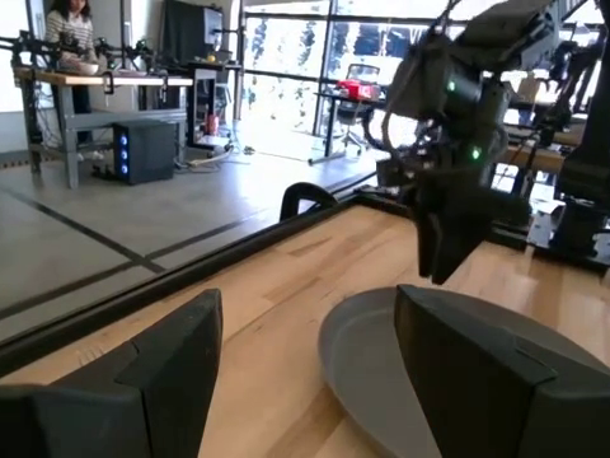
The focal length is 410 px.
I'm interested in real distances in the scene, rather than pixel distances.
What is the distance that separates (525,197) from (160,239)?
2.471 metres

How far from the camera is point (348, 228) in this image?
0.706m

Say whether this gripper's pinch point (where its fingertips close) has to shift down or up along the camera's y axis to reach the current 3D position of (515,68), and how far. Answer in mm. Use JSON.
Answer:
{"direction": "up", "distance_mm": 166}

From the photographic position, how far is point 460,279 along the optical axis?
0.582m

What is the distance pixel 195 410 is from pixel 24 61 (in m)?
3.686

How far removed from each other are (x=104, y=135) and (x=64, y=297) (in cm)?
217.6

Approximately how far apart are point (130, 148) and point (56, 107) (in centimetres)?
60.4

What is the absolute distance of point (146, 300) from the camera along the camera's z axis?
41.6 centimetres

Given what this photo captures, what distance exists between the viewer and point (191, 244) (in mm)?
2568

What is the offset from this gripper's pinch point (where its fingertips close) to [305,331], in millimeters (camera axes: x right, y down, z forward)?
(0, 83, 308)

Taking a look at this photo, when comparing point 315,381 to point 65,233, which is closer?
point 315,381

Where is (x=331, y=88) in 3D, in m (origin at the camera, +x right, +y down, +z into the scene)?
(0.277, -1.555, 4.612)

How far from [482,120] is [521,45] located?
0.226ft

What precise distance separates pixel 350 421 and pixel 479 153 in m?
0.268

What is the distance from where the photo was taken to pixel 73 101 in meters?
2.977

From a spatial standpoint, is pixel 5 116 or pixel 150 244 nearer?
pixel 150 244

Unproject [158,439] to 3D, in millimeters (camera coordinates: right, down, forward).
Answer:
(-23, 32, 61)

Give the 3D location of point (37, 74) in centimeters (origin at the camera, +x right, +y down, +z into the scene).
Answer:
(-178.8, -103.5, 259.2)

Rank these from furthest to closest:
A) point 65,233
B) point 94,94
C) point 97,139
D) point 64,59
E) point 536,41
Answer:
point 97,139, point 94,94, point 64,59, point 65,233, point 536,41

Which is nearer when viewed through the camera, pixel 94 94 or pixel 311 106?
pixel 94 94

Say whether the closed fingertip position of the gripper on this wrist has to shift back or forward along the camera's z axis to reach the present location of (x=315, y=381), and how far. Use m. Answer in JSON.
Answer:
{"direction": "forward", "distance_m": 0.246}

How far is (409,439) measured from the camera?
307 millimetres

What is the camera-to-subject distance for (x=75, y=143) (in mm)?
3075

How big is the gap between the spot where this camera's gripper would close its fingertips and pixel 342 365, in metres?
0.283

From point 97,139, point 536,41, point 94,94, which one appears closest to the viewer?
point 536,41

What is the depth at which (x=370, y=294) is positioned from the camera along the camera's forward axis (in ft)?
1.492

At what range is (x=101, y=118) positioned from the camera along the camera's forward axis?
10.395 ft
